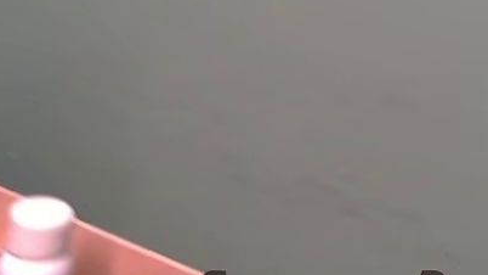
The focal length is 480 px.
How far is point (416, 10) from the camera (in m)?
0.436
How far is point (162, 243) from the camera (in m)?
0.567
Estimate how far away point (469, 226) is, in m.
0.456
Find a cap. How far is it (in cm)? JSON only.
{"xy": [39, 218], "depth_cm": 28.2}
